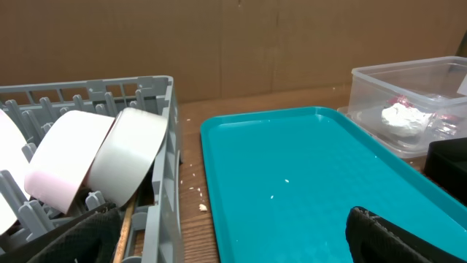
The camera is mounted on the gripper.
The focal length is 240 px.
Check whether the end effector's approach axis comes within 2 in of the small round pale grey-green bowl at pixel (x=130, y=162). No
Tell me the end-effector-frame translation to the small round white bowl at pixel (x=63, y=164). 164 mm to the left / 55 mm down / 117 mm forward
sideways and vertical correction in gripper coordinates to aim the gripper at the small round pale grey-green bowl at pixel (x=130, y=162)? 102 mm to the left / 58 mm down
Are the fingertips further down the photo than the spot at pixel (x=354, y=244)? No
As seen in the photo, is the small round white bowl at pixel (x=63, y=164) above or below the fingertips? Above
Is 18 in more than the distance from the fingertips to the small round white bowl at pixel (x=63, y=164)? Yes
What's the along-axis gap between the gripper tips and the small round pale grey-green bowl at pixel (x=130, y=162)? About 126 mm
